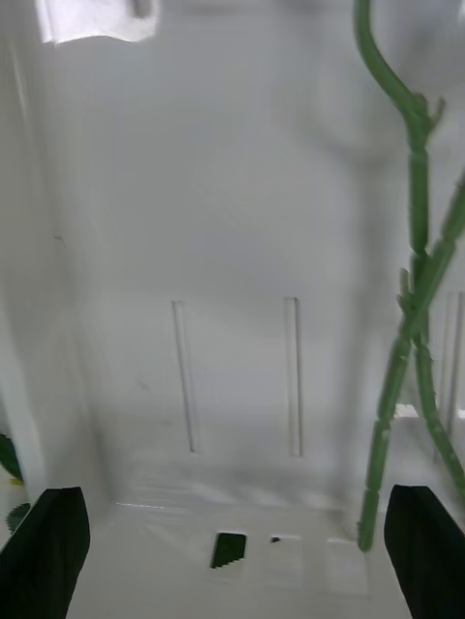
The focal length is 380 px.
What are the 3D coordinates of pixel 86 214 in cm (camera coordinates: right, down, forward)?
(-5.7, -3.9, 15.4)

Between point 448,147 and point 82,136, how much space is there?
131mm

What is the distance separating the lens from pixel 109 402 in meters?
0.18

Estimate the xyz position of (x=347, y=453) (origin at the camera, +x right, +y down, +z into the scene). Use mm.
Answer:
(52, 61, 163)

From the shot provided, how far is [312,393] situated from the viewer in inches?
6.24

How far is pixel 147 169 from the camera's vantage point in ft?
0.47

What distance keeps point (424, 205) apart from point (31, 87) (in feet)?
0.50

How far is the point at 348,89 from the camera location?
0.13 meters

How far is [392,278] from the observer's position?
14.0 centimetres

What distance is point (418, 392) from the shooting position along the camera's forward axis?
15.0cm

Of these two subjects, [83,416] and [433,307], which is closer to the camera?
[433,307]

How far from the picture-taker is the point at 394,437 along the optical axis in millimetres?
158

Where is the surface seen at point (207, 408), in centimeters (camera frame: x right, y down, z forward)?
(-0.9, 4.4, 17.1)

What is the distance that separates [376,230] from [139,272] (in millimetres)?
93

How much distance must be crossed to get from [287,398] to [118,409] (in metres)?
0.08

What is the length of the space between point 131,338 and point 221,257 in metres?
0.05

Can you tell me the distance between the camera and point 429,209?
0.13 metres

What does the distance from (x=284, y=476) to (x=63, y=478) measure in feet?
0.32

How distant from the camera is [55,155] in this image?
149mm

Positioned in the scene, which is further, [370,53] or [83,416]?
[83,416]
